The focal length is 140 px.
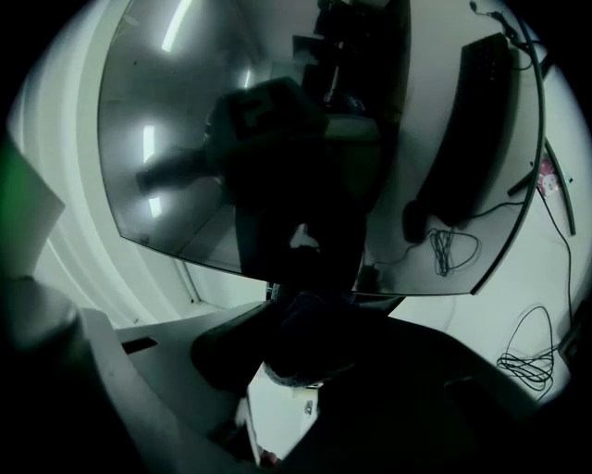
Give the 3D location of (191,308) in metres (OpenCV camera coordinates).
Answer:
(-0.828, 0.592, 0.897)

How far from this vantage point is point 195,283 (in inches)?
33.80

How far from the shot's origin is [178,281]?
0.765 m

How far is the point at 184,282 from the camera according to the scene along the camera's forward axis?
32.71 inches

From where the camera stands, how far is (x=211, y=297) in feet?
3.005

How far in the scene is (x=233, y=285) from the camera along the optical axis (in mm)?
788

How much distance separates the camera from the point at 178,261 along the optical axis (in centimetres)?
71.2

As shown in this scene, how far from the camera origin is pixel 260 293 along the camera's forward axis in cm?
78.5

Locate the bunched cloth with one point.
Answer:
(310, 347)

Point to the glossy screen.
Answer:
(184, 139)
